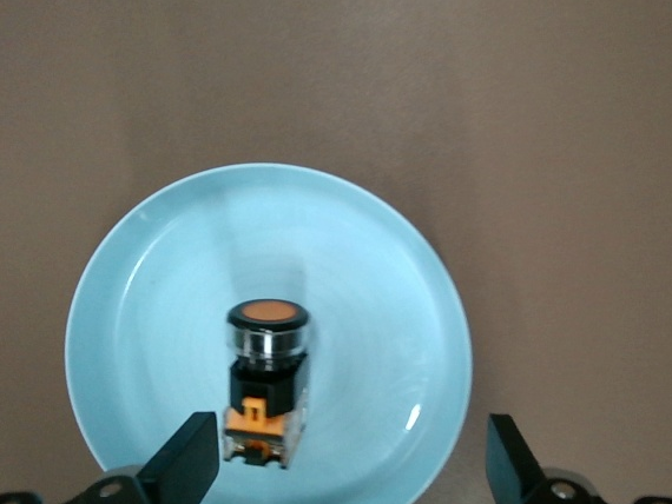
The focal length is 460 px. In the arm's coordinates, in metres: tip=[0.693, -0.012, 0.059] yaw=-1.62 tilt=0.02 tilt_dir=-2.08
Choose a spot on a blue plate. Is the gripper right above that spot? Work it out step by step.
Blue plate: at (355, 274)
Going straight down, the gripper lands at: (357, 382)
Gap right in the image ≈ 0.000 m
Gap up in the image ≈ 0.053 m
Image right, in the arm's axes = (cos(yaw), sin(yaw)) = (cos(-1.62), sin(-1.62)) = (-0.049, -0.999)
Image up, in the arm's axes = (-sin(yaw), cos(yaw)) = (0.999, -0.049)
Move = gap right · image right + gap up · image up = 0.000 · (-0.049, -0.999) + 0.053 · (0.999, -0.049) = (0.053, -0.003) m
Target = tip + move = (0.693, -0.012) + (0.053, -0.003) = (0.746, -0.015) m
Length of the move = √(0.053² + (-0.003)²) = 0.053 m
Lined up (within 0.02 m)? 0.053 ≥ 0.02, so no
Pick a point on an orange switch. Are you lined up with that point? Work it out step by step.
Orange switch: at (268, 380)
Going straight down, the gripper lands at: (357, 382)
Gap right in the image ≈ -0.037 m
Gap up in the image ≈ 0.012 m
Image right, in the arm's axes = (cos(yaw), sin(yaw)) = (cos(-1.62), sin(-1.62)) = (-0.049, -0.999)
Image up, in the arm's axes = (-sin(yaw), cos(yaw)) = (0.999, -0.049)
Move = gap right · image right + gap up · image up = -0.037 · (-0.049, -0.999) + 0.012 · (0.999, -0.049) = (0.014, 0.036) m
Target = tip + move = (0.693, -0.012) + (0.014, 0.036) = (0.707, 0.024) m
Length of the move = √(0.014² + 0.036²) = 0.039 m
Lined up (within 0.02 m)? 0.039 ≥ 0.02, so no
